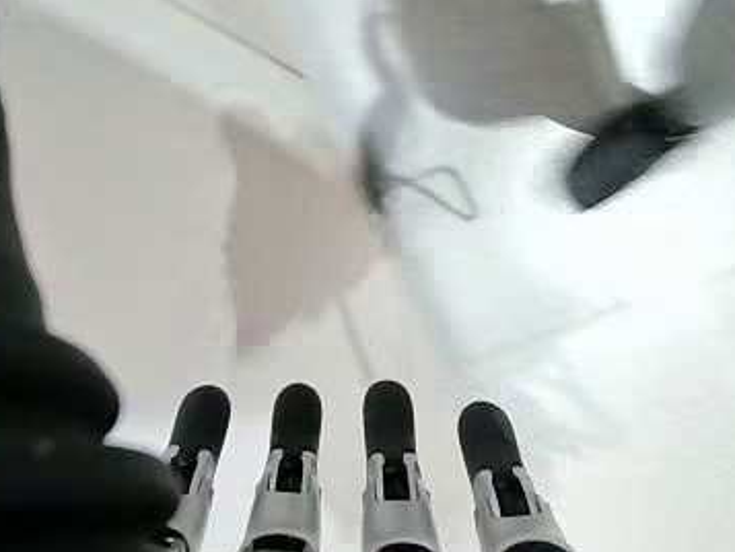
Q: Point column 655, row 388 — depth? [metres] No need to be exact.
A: 0.60 m.
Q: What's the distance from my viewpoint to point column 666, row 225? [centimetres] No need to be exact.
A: 59 cm.
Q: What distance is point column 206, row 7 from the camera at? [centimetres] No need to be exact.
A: 39 cm.
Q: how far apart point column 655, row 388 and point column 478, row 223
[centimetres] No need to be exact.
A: 21 cm.
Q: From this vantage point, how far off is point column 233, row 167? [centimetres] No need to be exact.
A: 33 cm.
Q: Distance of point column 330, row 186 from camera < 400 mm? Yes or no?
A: No.
